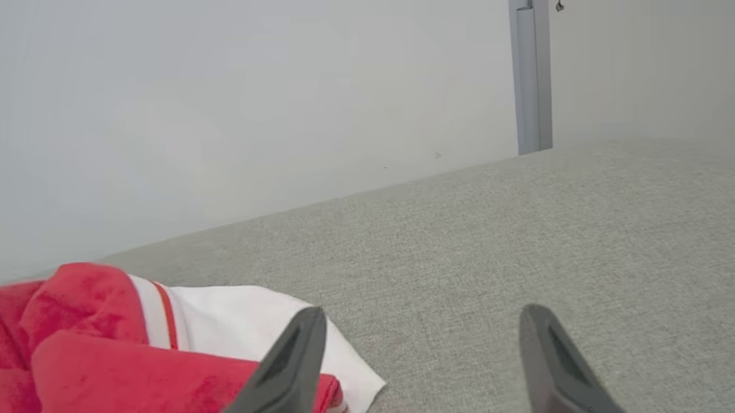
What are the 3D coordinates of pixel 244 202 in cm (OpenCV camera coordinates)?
(-13.9, -0.4, 55.8)

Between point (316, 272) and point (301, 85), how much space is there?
0.275 metres

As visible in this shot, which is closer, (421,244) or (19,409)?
(19,409)

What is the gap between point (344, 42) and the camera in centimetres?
50.3

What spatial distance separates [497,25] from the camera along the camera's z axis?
1.675 feet

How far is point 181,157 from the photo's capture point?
527 millimetres

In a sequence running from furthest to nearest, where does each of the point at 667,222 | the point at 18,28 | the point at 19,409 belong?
the point at 18,28 > the point at 667,222 > the point at 19,409

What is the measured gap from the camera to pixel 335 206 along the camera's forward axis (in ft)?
1.261

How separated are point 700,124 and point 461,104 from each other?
1.261ft

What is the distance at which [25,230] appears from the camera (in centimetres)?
53.8

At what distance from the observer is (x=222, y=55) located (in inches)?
19.43

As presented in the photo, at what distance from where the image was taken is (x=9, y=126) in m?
0.495

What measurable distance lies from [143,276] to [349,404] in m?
0.223

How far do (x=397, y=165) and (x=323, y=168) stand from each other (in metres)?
0.085

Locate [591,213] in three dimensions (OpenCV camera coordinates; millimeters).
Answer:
(143, 5, 295)

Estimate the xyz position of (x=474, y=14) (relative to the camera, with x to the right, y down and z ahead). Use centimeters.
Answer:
(11.2, -20.0, 50.5)

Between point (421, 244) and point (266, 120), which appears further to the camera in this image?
point (266, 120)

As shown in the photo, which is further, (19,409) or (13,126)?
(13,126)

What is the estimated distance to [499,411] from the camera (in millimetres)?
184

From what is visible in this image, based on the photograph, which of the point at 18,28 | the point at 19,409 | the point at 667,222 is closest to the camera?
the point at 19,409

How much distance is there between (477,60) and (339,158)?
187 millimetres

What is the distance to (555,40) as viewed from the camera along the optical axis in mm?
574

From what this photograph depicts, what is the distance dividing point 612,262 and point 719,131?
0.574m
